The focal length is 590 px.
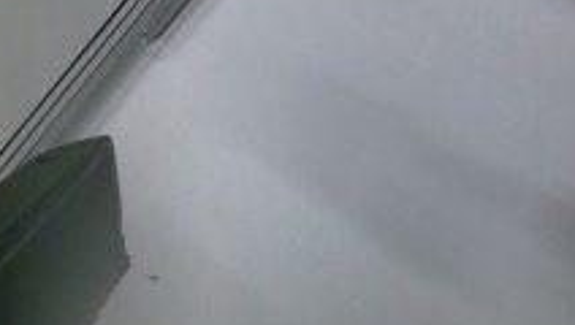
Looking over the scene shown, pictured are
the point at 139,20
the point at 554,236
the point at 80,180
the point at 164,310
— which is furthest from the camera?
the point at 139,20

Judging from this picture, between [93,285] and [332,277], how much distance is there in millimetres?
59

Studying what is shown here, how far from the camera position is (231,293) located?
0.450 ft

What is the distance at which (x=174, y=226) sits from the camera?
146 millimetres

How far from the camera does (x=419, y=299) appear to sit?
123mm

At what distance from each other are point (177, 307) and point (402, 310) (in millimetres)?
52

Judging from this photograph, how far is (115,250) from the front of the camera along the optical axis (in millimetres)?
90

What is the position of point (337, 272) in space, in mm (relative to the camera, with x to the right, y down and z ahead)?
(11, 24, 130)

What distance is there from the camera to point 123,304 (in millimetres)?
146

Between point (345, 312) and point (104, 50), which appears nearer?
point (345, 312)

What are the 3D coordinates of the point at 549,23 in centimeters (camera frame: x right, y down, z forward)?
(5.9, -3.2, 12.7)

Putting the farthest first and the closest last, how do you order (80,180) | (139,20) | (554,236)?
(139,20) > (554,236) > (80,180)

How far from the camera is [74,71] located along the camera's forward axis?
16.7cm

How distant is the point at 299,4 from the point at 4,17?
0.09 metres

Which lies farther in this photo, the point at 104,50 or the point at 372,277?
the point at 104,50

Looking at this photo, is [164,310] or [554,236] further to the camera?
[164,310]

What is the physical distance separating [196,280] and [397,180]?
0.05 m

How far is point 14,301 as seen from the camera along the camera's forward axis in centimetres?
6.8

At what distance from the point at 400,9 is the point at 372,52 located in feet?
0.04

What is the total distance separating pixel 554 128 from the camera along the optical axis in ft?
0.40

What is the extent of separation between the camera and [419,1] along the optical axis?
13.9 cm

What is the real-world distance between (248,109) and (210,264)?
38mm

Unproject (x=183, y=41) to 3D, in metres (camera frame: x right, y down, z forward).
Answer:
(-0.027, -0.032, 0.158)
